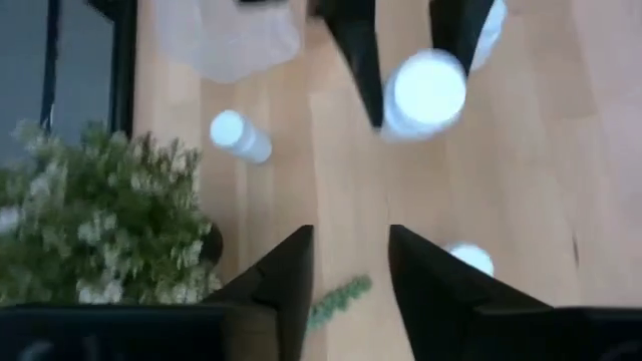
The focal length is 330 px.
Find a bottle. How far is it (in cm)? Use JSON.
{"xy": [237, 136], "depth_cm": 30.6}
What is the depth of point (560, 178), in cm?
29.6
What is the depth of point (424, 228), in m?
0.316
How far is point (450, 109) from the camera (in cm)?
15.3
